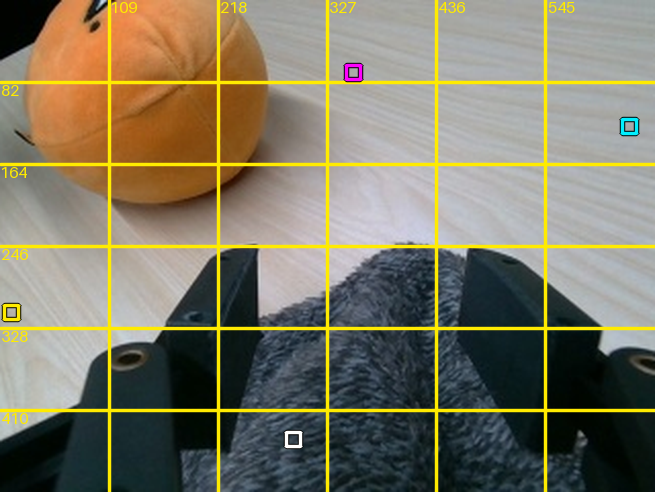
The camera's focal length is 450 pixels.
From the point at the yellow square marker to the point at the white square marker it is 0.199 metres.
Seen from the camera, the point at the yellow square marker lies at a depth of 0.228 metres.
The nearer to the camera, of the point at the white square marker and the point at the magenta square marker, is the point at the white square marker.
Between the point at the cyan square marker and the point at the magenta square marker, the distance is 0.171 metres.
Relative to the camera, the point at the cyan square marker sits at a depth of 0.224 metres.
